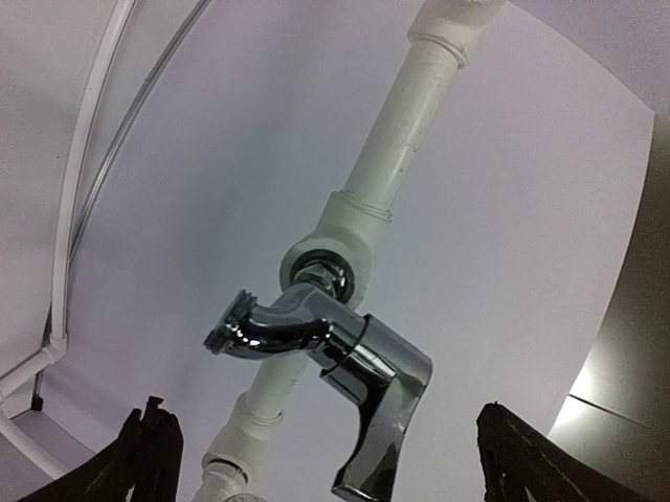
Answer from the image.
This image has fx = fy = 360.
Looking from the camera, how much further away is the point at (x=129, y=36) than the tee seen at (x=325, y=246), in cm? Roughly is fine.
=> 23
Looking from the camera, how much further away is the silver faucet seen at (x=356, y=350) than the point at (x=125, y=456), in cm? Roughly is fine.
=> 5
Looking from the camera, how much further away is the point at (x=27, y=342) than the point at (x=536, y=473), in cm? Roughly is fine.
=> 38
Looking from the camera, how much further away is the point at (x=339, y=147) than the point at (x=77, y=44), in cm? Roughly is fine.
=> 22
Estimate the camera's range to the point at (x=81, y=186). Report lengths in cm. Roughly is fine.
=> 45
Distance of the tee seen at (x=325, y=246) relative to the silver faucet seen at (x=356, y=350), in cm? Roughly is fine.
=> 6
